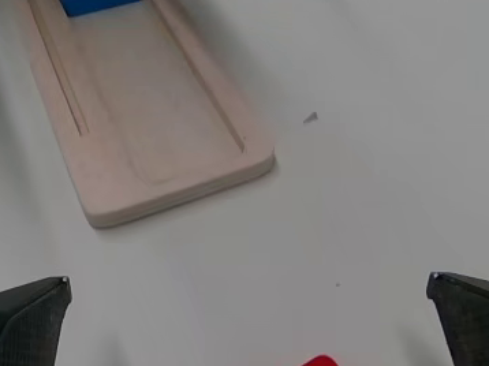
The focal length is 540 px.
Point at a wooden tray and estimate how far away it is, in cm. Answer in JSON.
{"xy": [157, 133], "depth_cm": 18.1}
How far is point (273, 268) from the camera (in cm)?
15.3
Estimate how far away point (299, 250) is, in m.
0.16
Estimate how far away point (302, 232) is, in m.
0.16
